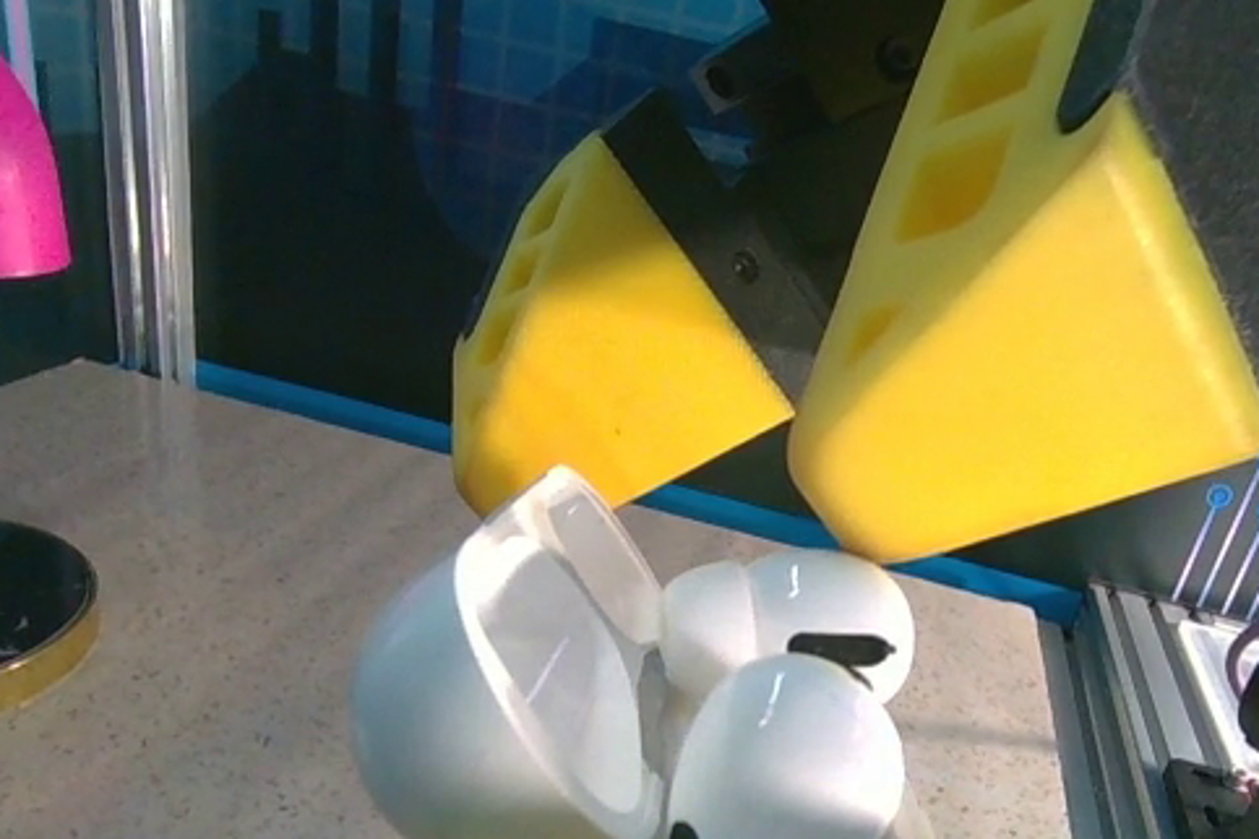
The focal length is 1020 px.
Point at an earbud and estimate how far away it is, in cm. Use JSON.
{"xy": [788, 790], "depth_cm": 6.3}
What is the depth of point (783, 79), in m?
0.17
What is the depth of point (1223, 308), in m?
0.08
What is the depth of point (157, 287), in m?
0.74
